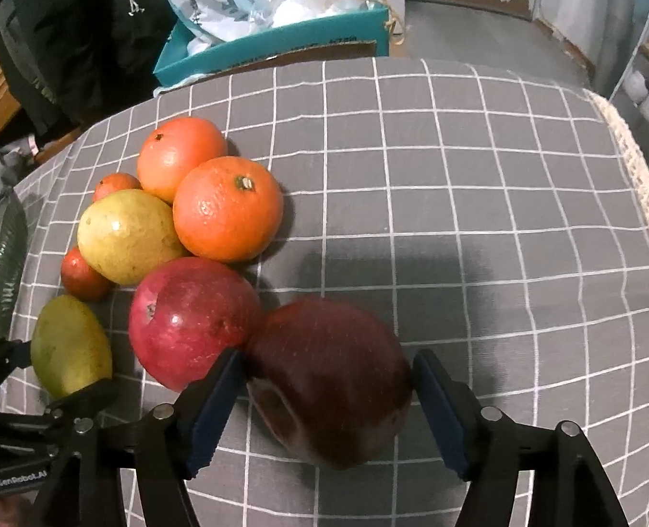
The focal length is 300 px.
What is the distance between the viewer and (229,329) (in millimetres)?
117

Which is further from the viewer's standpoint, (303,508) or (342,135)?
(342,135)

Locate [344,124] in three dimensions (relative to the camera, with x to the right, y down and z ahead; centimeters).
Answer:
(1.4, -10.0, 19.7)

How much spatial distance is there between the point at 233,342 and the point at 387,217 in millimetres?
114

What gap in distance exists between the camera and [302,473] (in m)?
0.126

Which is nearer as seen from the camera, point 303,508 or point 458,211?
point 303,508

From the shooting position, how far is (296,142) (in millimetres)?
201

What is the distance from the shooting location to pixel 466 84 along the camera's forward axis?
0.585ft

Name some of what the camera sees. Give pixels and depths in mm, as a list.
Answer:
- dark apple (334, 381): 82 mm
- red apple (193, 319): 109 mm
- tablecloth (510, 199): 163 mm

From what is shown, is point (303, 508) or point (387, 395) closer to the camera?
point (387, 395)

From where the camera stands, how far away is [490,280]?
0.151 meters

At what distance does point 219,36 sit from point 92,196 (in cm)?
31.5

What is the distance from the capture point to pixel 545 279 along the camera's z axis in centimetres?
14.1

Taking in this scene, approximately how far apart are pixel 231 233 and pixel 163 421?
0.097 meters

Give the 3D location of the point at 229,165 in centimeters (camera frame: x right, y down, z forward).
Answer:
(-5.0, -5.2, 14.4)

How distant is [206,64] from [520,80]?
387 millimetres

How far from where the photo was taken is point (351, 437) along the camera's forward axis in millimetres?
81

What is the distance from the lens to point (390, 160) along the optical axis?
18.6cm
